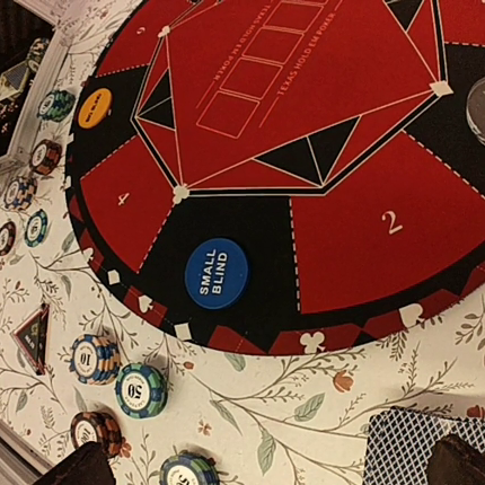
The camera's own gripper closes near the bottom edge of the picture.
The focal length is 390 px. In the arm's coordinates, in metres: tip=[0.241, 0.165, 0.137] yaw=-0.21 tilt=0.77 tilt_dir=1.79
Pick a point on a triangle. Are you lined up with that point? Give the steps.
Triangle: at (327, 141)
Going straight down, the gripper lands at: (355, 406)
Error right in the picture ~ -0.004 m
Error up in the picture ~ 0.170 m
Picture right, in the arm's axes = (cos(yaw), sin(yaw)) = (cos(-0.21), sin(-0.21)) = (0.978, -0.208)
Picture up, in the arm's axes = (-sin(yaw), cos(yaw)) = (0.208, 0.978)
Move = error right * picture right + error up * picture up = -0.004 * (0.978, -0.208) + 0.170 * (0.208, 0.978) = (0.031, 0.167) m
Target = tip + move = (0.241, 0.165) + (0.031, 0.167) = (0.272, 0.332) m
Length of the move = sqrt(0.031**2 + 0.167**2) = 0.170 m
Lined up (within 0.02 m)? 0.170 >= 0.02, so no
